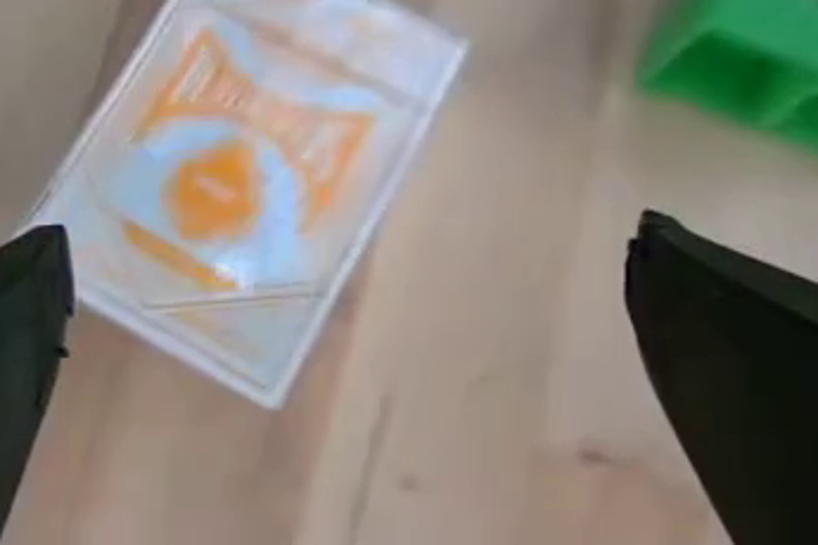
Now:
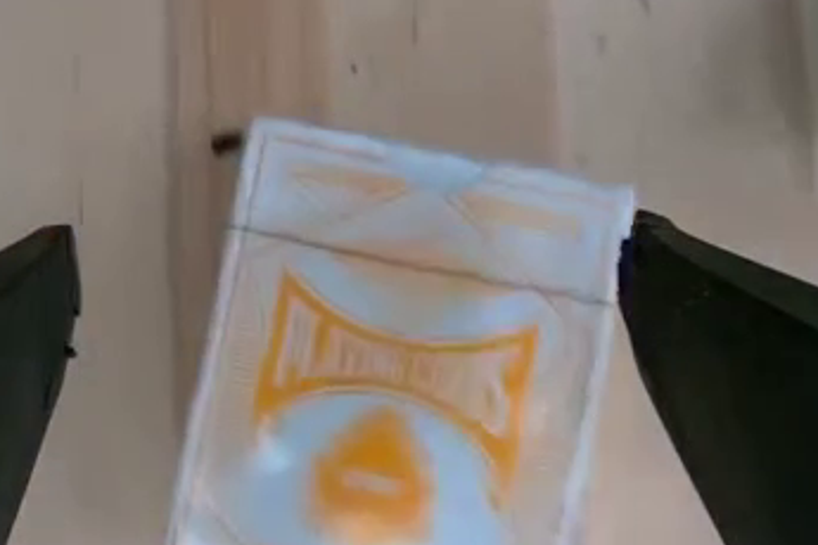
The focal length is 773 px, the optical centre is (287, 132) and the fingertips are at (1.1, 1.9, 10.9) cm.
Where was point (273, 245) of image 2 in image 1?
[203, 6]
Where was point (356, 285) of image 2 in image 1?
[254, 50]
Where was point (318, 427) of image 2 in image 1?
[190, 140]
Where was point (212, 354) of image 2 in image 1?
[129, 70]
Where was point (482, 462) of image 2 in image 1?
[303, 196]
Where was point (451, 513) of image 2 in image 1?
[268, 225]
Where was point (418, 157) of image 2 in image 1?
out of view
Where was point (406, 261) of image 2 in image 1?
[296, 45]
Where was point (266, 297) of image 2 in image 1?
[184, 40]
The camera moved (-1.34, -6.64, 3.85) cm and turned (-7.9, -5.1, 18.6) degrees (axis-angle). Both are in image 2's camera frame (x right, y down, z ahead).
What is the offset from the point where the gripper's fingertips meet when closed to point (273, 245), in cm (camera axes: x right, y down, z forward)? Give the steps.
In image 1: (203, 6)
Lens distortion: small
With the camera's turn undone = (203, 6) rotated by (7.9, 5.1, -18.6) degrees = (216, -80)
Disparity in y = -80 - 245 = -325 px
Pixels from centre = -80 - 132 = -212 px
Depth = (focal length × move down - pixels from centre × move ahead) / disparity = (773 × (-6.64) - (-212) × 3.85) / (-325) = (-5132.72 - (-816.2)) / (-325) = -4316.52 / (-325) = 13.3 cm
Right of the camera = (x - centre x) × depth / focal length = (273 - 287) × 13.3 / 773 = -0.2 cm
Down from the camera = (y - centre y) × depth / focal length = (245 - 132) × 13.3 / 773 = 1.9 cm
Offset = (right, down, depth) - fingertips = (-0.2, 1.9, 13.3) - (1.1, 1.9, 10.9) = (-1.3, 0.0, 2.4) cm
Is that point where the fingertips would close? no
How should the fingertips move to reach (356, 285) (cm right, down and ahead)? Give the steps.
In image 1: (254, 50)
Lens distortion: small
With the camera's turn undone = (254, 50) rotated by (7.9, 5.1, -18.6) degrees = (279, -54)
Disparity in y = -54 - 285 = -339 px
Pixels from centre = -54 - 132 = -186 px
Depth = (focal length × move down - pixels from centre × move ahead) / disparity = (773 × (-6.64) - (-186) × 3.85) / (-339) = (-5132.72 - (-716.1)) / (-339) = -4416.62 / (-339) = 13.0 cm
Right of the camera = (x - centre x) × depth / focal length = (356 - 287) × 13.0 / 773 = 1.2 cm
Down from the camera = (y - centre y) × depth / focal length = (285 - 132) × 13.0 / 773 = 2.6 cm
Offset = (right, down, depth) - fingertips = (1.2, 2.6, 13.0) - (1.1, 1.9, 10.9) = (0.1, 0.7, 2.1) cm
Is that point where the fingertips would close? no
